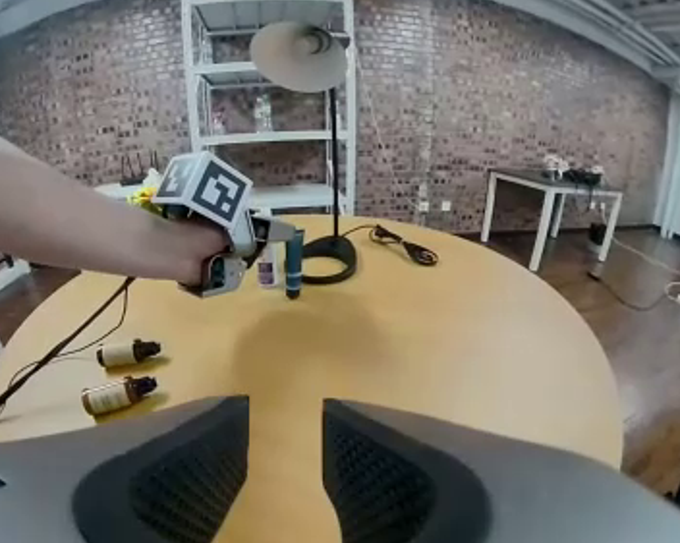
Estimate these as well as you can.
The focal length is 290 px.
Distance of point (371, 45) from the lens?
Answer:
approximately 2.04 m
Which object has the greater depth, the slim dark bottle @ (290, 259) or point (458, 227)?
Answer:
point (458, 227)
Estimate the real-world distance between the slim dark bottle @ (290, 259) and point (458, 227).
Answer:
approximately 2.79 m
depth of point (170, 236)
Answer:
approximately 0.27 m
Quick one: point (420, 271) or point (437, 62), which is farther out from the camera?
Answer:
point (437, 62)
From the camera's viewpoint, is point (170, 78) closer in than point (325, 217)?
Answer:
no
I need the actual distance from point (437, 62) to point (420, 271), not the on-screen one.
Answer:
approximately 2.52 m
